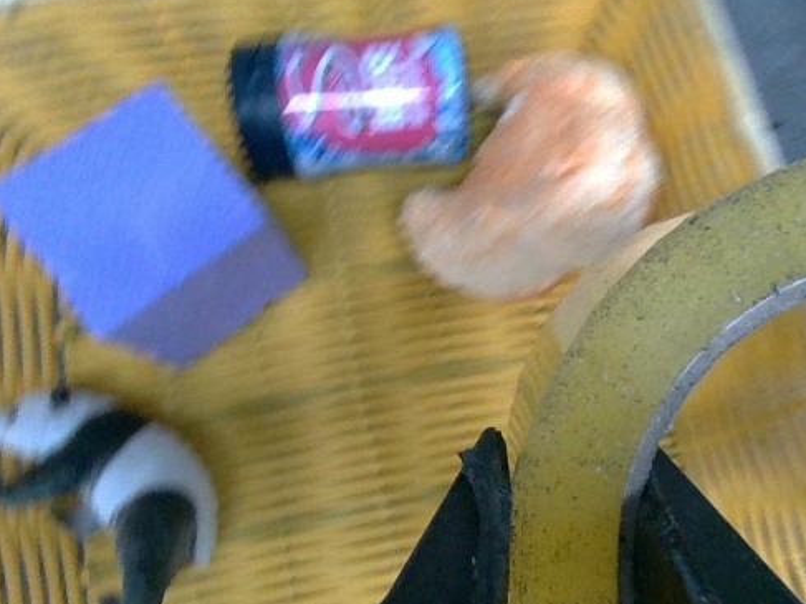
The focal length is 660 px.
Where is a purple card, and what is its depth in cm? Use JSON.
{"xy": [138, 224], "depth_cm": 18.3}
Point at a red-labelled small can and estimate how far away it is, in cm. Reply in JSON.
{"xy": [355, 101], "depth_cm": 21.8}
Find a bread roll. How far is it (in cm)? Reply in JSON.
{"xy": [543, 177], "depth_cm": 20.8}
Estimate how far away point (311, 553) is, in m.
0.228
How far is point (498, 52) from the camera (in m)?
0.262
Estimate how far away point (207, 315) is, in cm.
21.7
